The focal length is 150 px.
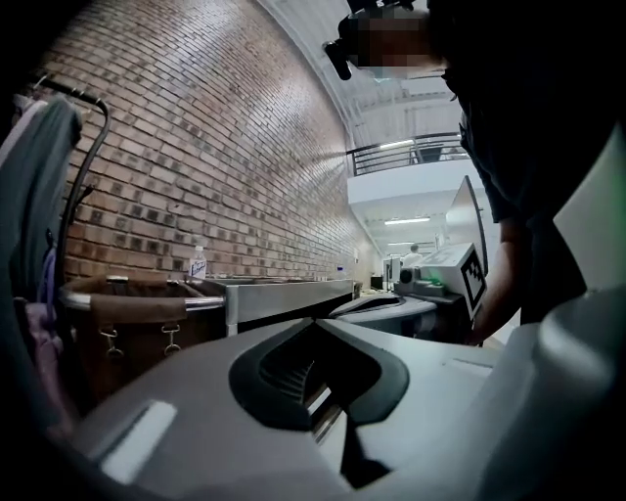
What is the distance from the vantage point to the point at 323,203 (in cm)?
180.7

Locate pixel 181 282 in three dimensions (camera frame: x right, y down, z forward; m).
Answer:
(-0.520, 0.134, 0.470)

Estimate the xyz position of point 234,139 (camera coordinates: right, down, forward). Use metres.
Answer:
(-0.482, -0.679, 0.733)

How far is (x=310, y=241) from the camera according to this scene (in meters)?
1.48

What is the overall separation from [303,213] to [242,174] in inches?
27.48

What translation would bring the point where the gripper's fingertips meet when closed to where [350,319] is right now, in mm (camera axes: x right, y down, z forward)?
(25, 7, 8)

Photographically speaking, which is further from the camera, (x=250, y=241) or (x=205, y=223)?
(x=250, y=241)

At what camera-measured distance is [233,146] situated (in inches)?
28.83

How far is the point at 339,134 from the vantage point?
287.5cm

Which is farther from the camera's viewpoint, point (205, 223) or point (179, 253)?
point (205, 223)

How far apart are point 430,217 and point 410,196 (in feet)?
5.20

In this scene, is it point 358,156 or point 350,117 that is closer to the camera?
point 358,156

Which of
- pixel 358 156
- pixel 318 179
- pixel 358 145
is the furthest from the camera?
pixel 358 145

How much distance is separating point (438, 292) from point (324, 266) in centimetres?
161.9

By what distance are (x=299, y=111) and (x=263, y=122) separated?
34.78 inches

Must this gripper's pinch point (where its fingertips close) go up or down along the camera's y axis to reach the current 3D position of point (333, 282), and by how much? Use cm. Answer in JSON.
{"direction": "down", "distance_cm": 9.3}

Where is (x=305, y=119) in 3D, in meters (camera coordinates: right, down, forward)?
(-0.082, -1.652, 1.540)

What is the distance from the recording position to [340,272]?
2.840 feet

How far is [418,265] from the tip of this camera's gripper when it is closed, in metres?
0.15

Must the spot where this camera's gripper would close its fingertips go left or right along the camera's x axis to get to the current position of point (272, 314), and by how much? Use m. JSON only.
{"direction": "left", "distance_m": 0.106}

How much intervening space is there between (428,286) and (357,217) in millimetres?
3556

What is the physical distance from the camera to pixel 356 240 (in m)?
3.26

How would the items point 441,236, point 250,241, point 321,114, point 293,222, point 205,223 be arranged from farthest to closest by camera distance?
point 441,236 > point 321,114 > point 293,222 > point 250,241 > point 205,223

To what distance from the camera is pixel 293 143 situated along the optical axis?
1293mm

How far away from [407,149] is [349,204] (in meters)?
1.85

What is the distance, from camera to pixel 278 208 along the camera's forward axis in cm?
108.4

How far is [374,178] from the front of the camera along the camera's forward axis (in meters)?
2.62
